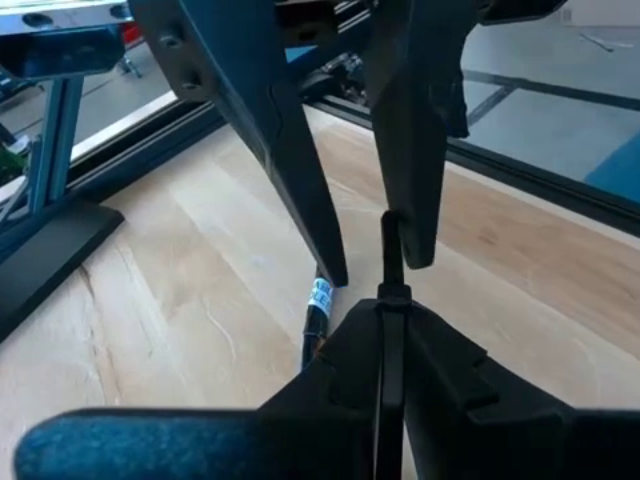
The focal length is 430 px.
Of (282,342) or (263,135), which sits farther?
(282,342)

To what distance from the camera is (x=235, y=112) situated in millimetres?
112

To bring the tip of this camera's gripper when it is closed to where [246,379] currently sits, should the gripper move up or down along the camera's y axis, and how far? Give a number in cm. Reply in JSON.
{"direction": "down", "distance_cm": 4.4}

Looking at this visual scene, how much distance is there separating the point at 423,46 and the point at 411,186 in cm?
3.4

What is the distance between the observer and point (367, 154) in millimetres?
299

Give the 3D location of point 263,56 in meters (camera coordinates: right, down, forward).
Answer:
(-0.013, -0.042, 0.099)

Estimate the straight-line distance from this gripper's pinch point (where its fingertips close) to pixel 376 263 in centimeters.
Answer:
11.4

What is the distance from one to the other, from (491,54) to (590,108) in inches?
31.80

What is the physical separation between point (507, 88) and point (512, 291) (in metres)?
2.149

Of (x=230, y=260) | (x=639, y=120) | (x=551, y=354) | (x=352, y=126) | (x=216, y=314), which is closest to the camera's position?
(x=551, y=354)

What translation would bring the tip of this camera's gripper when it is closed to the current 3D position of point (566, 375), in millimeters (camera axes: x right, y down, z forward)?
(73, 29, 41)

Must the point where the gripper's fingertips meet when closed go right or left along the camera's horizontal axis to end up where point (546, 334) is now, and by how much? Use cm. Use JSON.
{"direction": "right", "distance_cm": 7.2}

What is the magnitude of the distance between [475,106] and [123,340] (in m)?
2.090

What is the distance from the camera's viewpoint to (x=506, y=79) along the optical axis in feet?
6.886

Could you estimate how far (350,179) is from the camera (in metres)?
0.284

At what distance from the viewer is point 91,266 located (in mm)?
316

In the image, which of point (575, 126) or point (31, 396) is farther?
point (575, 126)

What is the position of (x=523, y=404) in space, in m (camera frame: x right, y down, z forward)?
(0.027, 0.022, 0.055)

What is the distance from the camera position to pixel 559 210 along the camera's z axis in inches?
7.98

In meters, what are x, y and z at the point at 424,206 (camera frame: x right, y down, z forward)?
(0.027, -0.009, 0.109)

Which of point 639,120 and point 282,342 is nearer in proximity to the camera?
point 282,342

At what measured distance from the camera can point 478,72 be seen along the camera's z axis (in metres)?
2.236

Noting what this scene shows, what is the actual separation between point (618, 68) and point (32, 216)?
7.508ft

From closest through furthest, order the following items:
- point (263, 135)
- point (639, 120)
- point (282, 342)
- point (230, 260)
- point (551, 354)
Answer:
point (263, 135) < point (551, 354) < point (282, 342) < point (230, 260) < point (639, 120)

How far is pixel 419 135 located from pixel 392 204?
0.021 metres

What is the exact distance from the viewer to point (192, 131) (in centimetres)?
40.7

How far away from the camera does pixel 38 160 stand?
0.352m
